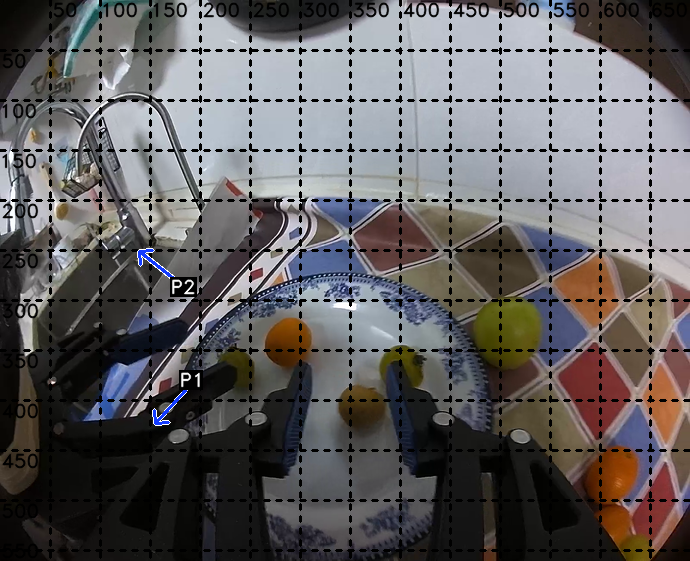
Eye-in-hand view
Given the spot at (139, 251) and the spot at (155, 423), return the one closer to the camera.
the spot at (155, 423)
